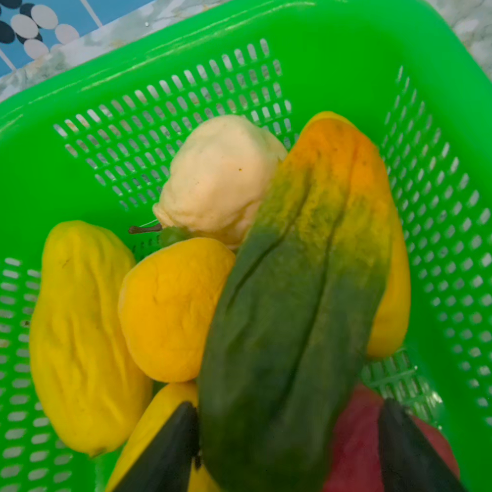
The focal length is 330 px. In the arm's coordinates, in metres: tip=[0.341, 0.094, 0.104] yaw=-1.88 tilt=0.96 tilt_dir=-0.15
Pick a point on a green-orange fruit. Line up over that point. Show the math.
Green-orange fruit: pixel (290, 329)
Where the gripper would land: (284, 417)
Offset right in the image ≈ 0.003 m
Offset up in the image ≈ 0.023 m
Image right, in the arm's axes = (cos(yaw), sin(yaw)) = (cos(-1.88), sin(-1.88)) = (-0.304, -0.953)
Image up, in the arm's axes = (-sin(yaw), cos(yaw)) = (0.953, -0.304)
Move = offset right · image right + offset up · image up = 0.003 · (-0.304, -0.953) + 0.023 · (0.953, -0.304) = (0.021, -0.010) m
Goal = tip + move = (0.341, 0.094) + (0.021, -0.010) = (0.362, 0.084) m
Length of the move = √(0.021² + (-0.010)²) = 0.023 m
Already lined up (within 0.02 m)? 0.023 ≥ 0.02, so no
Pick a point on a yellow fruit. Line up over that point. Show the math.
Yellow fruit: pixel (172, 288)
Where the gripper would land: (284, 417)
Offset right in the image ≈ -0.055 m
Offset up in the image ≈ 0.047 m
Image right, in the arm's axes = (cos(yaw), sin(yaw)) = (cos(-1.88), sin(-1.88)) = (-0.304, -0.953)
Image up, in the arm's axes = (-sin(yaw), cos(yaw)) = (0.953, -0.304)
Move = offset right · image right + offset up · image up = -0.055 · (-0.304, -0.953) + 0.047 · (0.953, -0.304) = (0.062, 0.038) m
Goal = tip + move = (0.341, 0.094) + (0.062, 0.038) = (0.403, 0.132) m
Length of the move = √(0.062² + 0.038²) = 0.073 m
Already lined up (within 0.02 m)? 0.073 ≥ 0.02, so no
